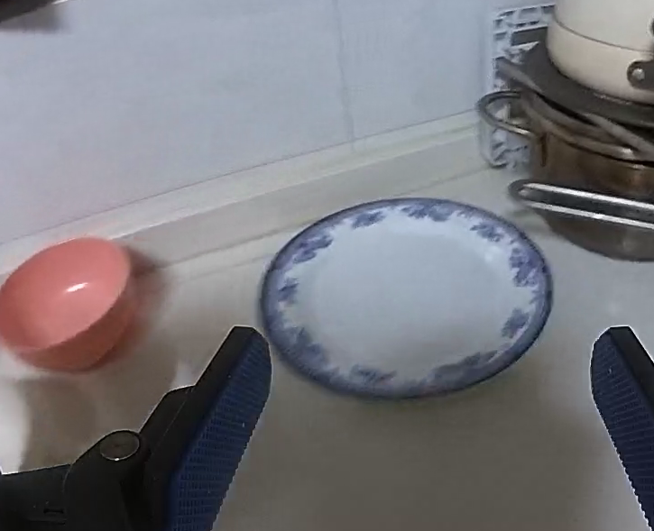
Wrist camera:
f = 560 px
Q1. If you measured straight from the pink bowl seen at (67, 303) to the blue-rimmed white plate seen at (407, 294) with a ruler, what would you get (centimeters)?
A1. 28.4

Q2. dist the metal rack seen at (649, 141) to the spot at pixel (570, 122) (centimeters)?
A2. 7.2

Q3. Guess how far the pink bowl seen at (67, 303) is from the lens. (Unit: centimeters)
A3. 43.9

